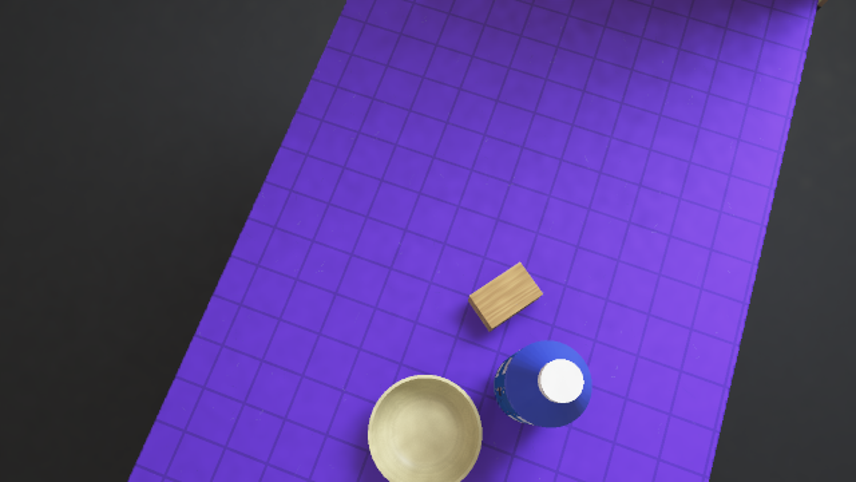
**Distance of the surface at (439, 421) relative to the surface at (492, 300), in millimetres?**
roughly 125 mm

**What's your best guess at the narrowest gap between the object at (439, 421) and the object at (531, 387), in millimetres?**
roughly 22 mm

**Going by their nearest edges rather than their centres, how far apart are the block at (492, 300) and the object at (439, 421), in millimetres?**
roughly 61 mm

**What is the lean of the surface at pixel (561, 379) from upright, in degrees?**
roughly 90 degrees

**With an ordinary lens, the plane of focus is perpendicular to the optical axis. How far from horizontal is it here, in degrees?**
roughly 15 degrees

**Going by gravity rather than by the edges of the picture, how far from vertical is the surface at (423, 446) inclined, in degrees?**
roughly 90 degrees

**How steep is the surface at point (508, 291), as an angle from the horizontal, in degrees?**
roughly 0 degrees

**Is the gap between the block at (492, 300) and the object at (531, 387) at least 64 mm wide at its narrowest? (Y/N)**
N

